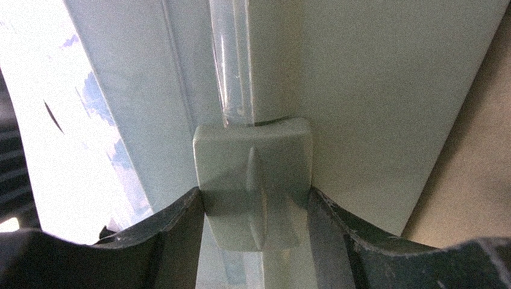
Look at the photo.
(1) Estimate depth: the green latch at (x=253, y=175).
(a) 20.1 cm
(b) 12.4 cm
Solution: b
